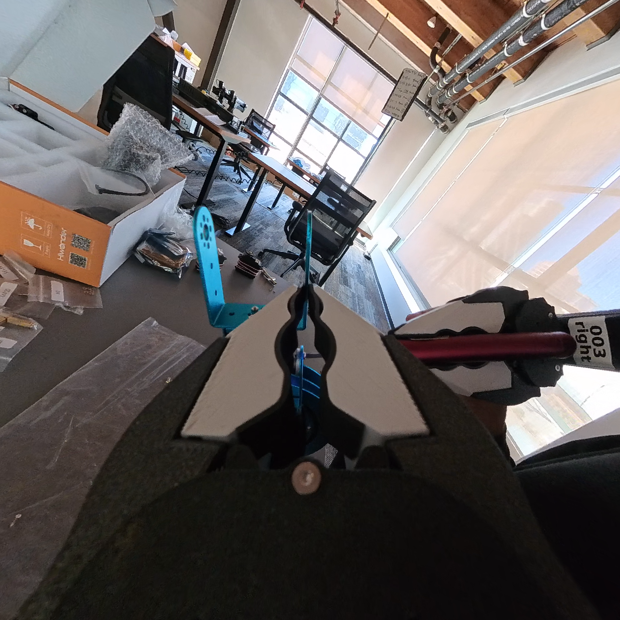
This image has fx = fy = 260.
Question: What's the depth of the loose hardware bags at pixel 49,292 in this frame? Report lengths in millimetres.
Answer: Maybe 278 millimetres.

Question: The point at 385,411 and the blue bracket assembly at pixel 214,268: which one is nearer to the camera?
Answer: The point at 385,411, it seems.

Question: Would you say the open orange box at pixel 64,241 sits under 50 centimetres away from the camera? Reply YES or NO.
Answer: YES.

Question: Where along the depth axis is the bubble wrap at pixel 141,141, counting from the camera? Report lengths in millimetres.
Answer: Maybe 459 millimetres.

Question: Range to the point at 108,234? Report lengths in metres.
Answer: 0.287 metres from the camera.

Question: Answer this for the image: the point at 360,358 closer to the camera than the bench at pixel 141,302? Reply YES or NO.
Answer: YES.

